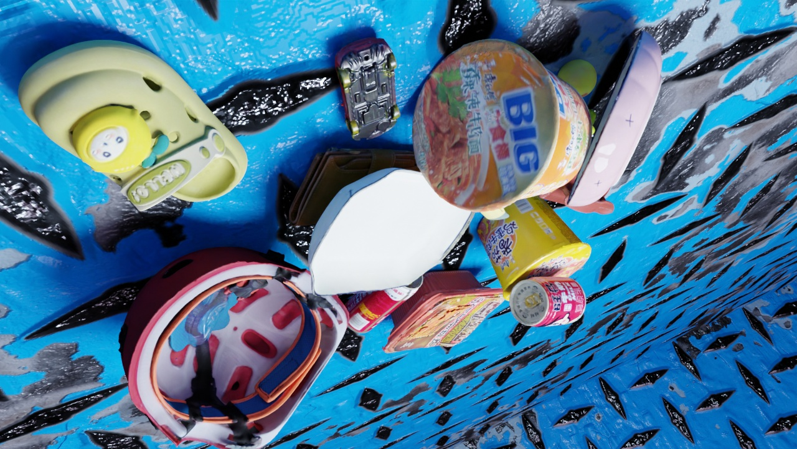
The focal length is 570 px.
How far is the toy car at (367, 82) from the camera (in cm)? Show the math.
Endpoints: (361, 39), (379, 136)
Actual span ≈ 8.5 cm
Apparent span = √((379 - 361)² + (136 - 39)²) = 99 px
Distance = focal length × actual span / apparent span = 570 × 8.5 / 99 = 48.9 cm
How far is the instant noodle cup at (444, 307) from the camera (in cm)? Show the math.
Endpoints: (386, 352), (468, 272)
Actual span ≈ 18.7 cm
Apparent span = √((468 - 386)² + (352 - 272)²) = 115 px
Distance = focal length × actual span / apparent span = 570 × 18.7 / 115 = 92.7 cm
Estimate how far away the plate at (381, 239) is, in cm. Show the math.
Endpoints: (313, 229), (466, 229)
Actual span ≈ 16.8 cm
Apparent span = 466 - 313 = 153 px
Distance = focal length × actual span / apparent span = 570 × 16.8 / 153 = 62.6 cm
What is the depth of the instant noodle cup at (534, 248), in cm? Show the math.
Endpoints: (499, 281), (588, 244)
Actual span ≈ 13.9 cm
Apparent span = √((588 - 499)² + (281 - 244)²) = 96 px
Distance = focal length × actual span / apparent span = 570 × 13.9 / 96 = 82.5 cm
